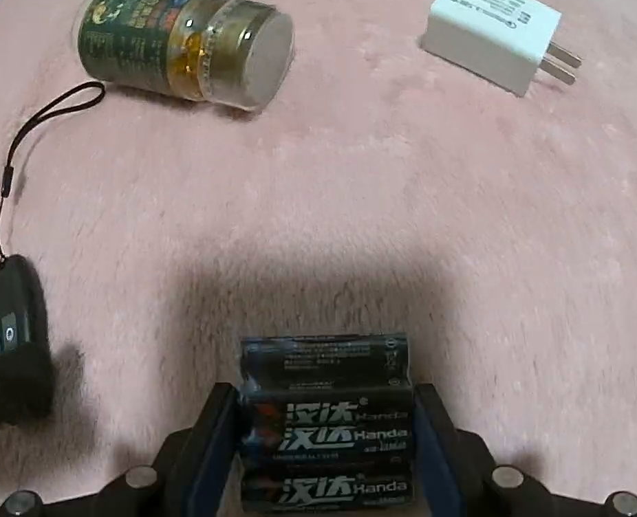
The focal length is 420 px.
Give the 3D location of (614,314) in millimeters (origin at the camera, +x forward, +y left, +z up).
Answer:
(109, -93, -15)

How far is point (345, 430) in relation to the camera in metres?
0.102

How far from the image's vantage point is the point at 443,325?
0.117 metres

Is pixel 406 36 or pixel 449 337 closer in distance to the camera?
pixel 449 337

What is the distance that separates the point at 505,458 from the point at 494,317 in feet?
0.135

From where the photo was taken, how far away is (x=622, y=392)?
0.101 m

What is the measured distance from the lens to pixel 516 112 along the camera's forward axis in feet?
0.446

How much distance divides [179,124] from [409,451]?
138 mm

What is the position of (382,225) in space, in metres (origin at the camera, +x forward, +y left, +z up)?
(0.129, -0.020, 0.010)

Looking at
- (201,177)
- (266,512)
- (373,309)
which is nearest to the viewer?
(266,512)

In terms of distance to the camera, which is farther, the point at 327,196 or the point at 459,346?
the point at 327,196

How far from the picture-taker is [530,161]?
129 millimetres

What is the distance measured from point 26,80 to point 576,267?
27.0cm

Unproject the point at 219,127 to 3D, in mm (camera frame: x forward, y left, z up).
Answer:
(149, 37, 49)

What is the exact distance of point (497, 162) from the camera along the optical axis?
13.1cm

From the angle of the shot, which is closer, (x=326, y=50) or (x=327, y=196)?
(x=327, y=196)

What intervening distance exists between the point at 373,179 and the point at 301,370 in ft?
0.213

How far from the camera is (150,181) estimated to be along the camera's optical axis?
145mm

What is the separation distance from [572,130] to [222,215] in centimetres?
12.9

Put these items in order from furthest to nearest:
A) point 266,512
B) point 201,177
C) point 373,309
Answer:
point 201,177, point 373,309, point 266,512

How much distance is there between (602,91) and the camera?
0.439 ft

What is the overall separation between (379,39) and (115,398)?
165 mm

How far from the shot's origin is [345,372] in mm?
108
